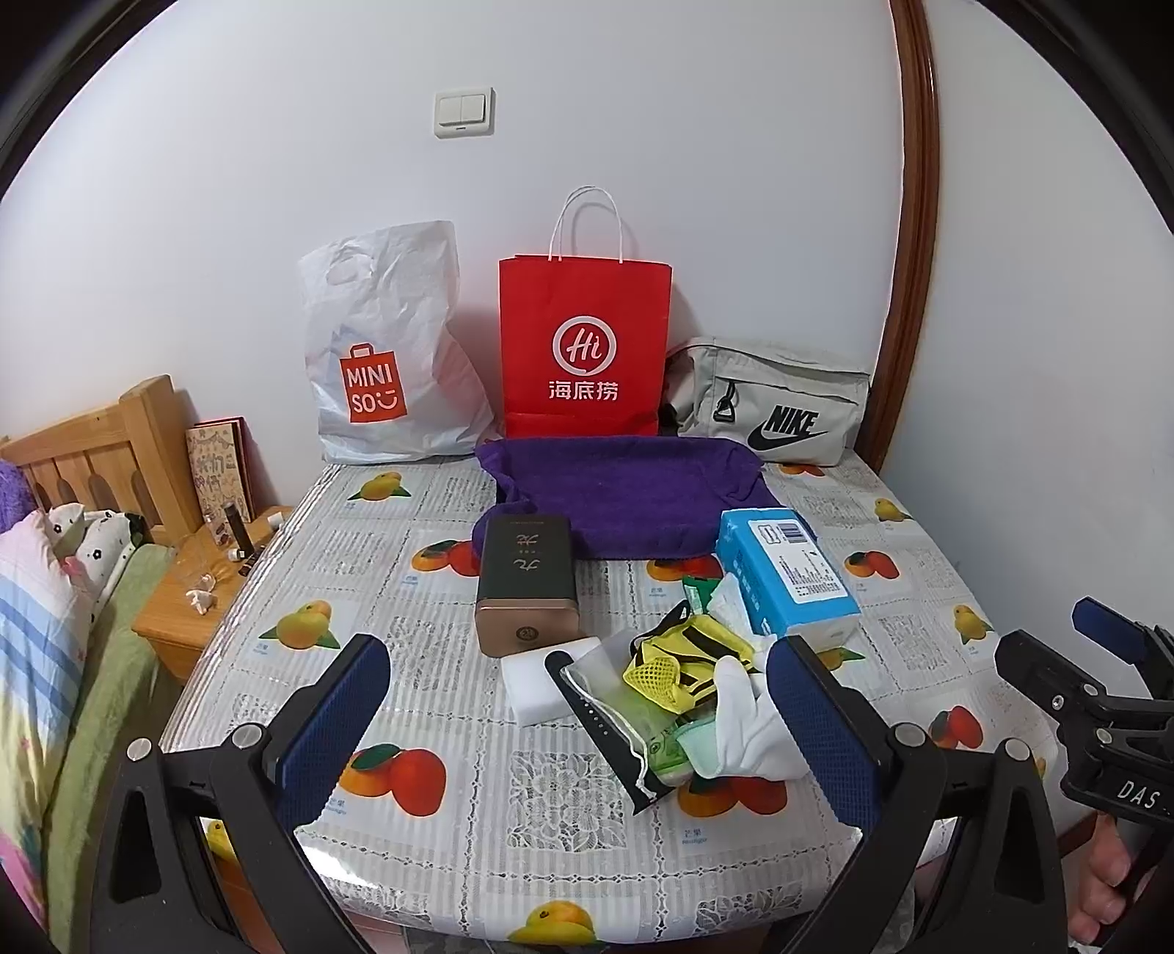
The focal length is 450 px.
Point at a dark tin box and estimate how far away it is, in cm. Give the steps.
Location: (525, 580)
Endpoints: (477, 590), (575, 575)
Size in the image = sqrt((575 - 477)^2 + (590 - 575)^2) = 99 px
True size: about 7.9 cm
Distance = focal length * true size / size in the image = 450 * 7.9 / 99 = 35.9 cm
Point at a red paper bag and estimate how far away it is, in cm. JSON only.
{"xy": [584, 345], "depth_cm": 58.3}
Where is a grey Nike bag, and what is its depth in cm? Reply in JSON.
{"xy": [775, 403], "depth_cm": 61.9}
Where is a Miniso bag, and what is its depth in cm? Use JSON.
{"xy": [382, 352], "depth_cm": 48.6}
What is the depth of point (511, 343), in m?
0.581
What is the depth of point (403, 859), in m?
0.212
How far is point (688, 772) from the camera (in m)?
0.271
